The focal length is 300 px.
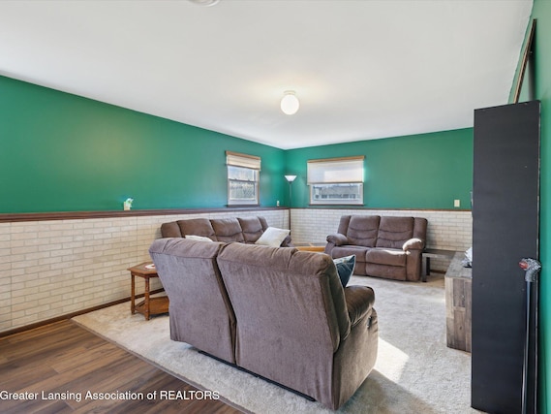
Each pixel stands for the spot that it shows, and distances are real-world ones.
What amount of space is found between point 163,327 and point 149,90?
8.73 feet

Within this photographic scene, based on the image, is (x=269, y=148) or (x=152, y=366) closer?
(x=152, y=366)

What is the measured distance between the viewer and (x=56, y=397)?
6.72ft

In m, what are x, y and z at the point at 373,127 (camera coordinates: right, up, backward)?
(1.73, 1.40, -5.21)

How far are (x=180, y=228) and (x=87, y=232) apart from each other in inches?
46.0

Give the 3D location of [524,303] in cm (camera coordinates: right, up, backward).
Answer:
(140, -54, -165)

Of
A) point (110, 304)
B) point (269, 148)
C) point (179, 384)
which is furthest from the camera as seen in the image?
point (269, 148)

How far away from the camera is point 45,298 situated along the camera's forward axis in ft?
10.7

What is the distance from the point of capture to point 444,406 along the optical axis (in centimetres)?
187

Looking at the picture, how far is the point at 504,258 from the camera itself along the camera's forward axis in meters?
1.69

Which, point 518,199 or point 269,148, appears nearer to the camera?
point 518,199

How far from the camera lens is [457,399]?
1.93 metres

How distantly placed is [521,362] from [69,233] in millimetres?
4229

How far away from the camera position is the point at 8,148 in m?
3.11

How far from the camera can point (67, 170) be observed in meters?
3.56

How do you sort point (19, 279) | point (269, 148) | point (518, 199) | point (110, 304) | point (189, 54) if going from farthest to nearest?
1. point (269, 148)
2. point (110, 304)
3. point (19, 279)
4. point (189, 54)
5. point (518, 199)

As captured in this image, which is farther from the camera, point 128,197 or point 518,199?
point 128,197

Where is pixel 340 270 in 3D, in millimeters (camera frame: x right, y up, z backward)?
(453, -444, -2057)

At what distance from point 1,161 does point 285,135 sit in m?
4.20

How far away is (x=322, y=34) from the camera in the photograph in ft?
7.41

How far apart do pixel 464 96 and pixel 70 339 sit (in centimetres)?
515

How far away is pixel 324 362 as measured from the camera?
1757 millimetres

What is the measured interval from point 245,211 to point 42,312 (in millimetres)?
3502
